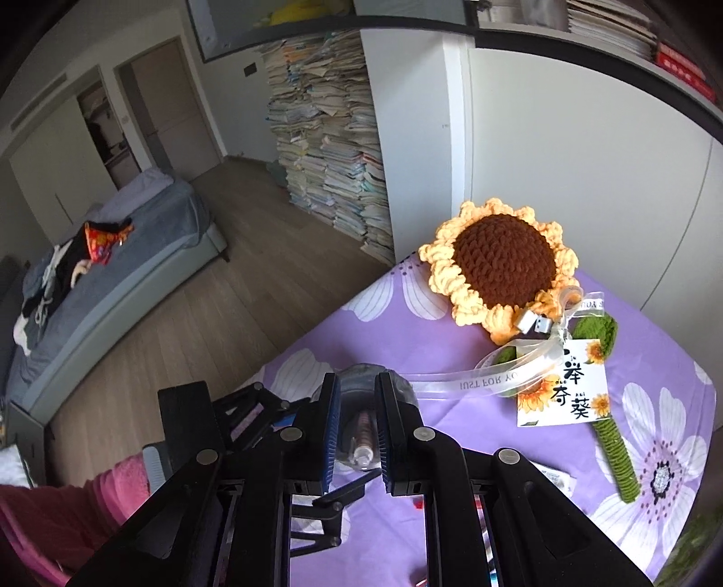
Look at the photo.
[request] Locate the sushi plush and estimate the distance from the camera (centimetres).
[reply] No sushi plush in this image
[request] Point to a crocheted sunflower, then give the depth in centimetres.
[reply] (504,267), 26.8 cm
